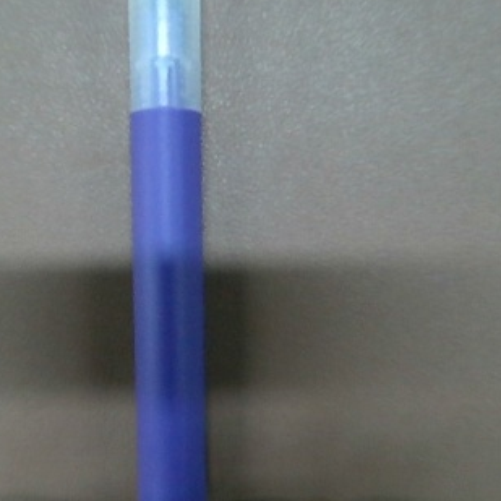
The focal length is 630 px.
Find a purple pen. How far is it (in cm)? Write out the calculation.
Location: (171, 329)
Edge pixels: (133, 238), (201, 236)
Size in pixels = sqrt((201 - 133)^2 + (238 - 236)^2) = 68 px
True size: about 1.4 cm
Depth = focal length * true size / size in pixels = 630 * 1.4 / 68 = 13.0 cm
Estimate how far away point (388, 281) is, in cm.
14.1
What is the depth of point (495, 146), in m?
0.137
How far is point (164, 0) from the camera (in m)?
0.120
